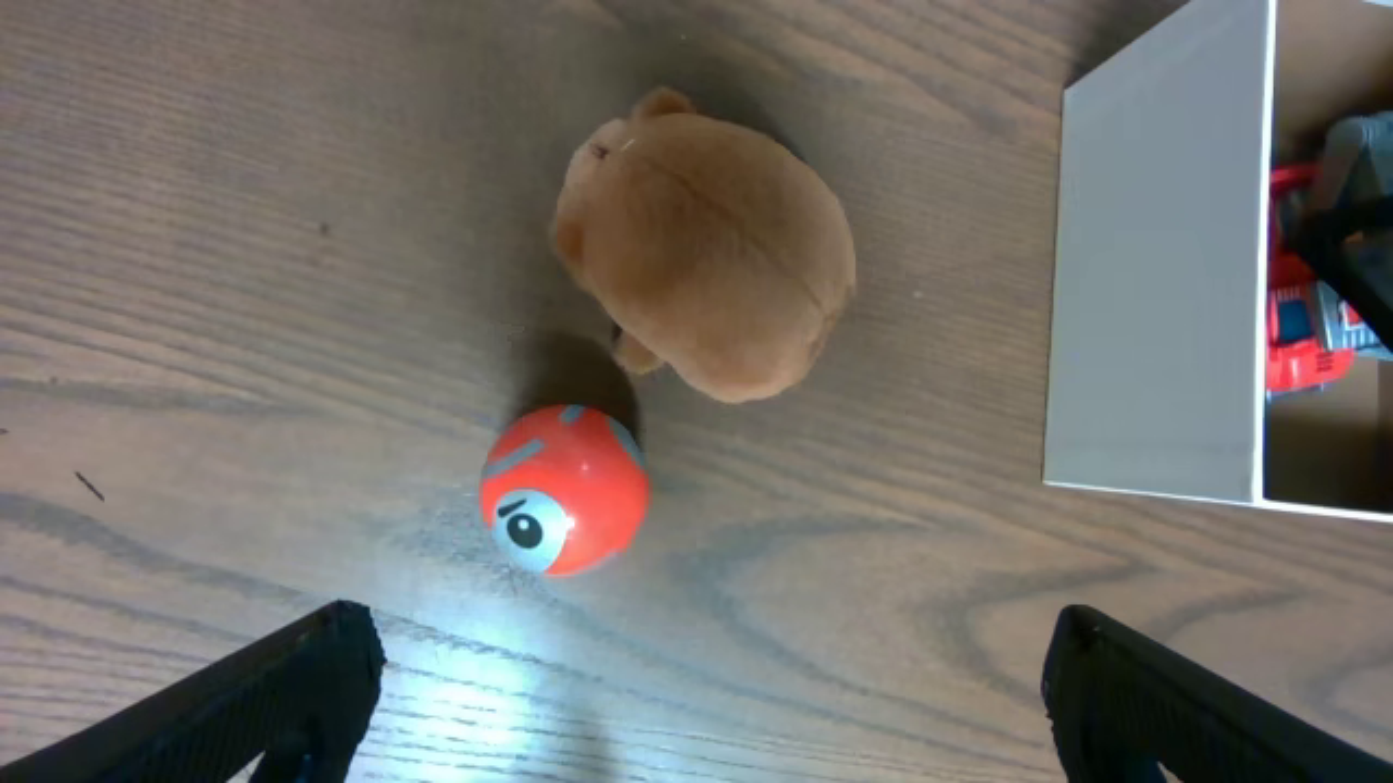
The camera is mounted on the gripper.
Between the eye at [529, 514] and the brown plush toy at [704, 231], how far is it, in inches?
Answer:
4.1 in.
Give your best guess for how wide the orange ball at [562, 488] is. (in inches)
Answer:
2.1 in.
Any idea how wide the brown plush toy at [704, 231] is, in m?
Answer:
0.101 m.
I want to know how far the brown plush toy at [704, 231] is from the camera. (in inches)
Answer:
8.5 in.
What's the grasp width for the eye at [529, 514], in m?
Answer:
0.026 m.
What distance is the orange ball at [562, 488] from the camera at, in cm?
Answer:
22.3 cm.
